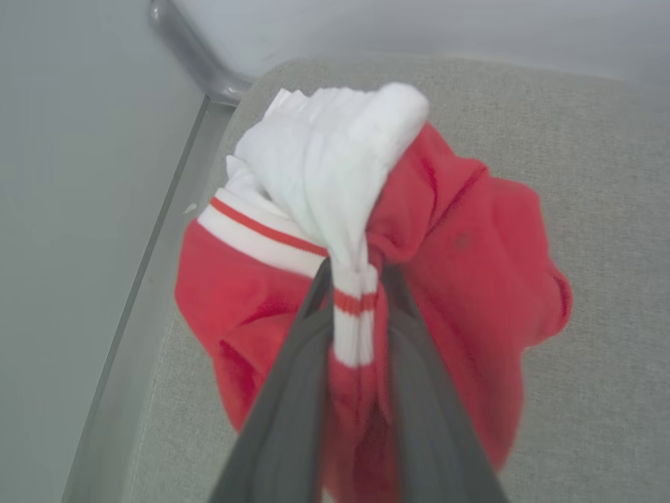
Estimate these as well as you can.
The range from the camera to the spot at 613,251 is 8.4 in.
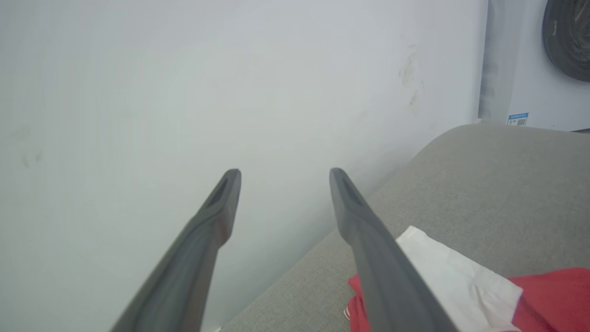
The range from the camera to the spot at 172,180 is 13.0 in.
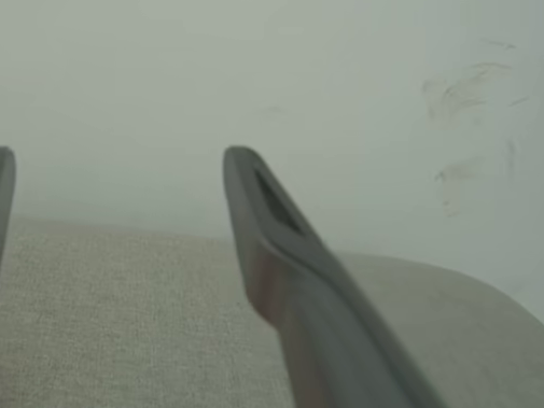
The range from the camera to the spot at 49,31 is 20.2 in.
